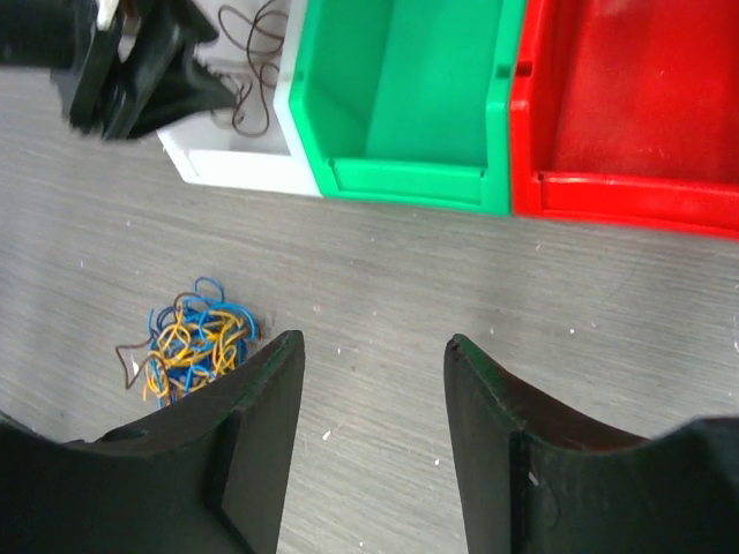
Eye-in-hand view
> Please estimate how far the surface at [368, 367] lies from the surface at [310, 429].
about 0.063 m
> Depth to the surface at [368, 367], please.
about 0.328 m
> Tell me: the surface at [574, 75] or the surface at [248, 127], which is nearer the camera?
the surface at [574, 75]
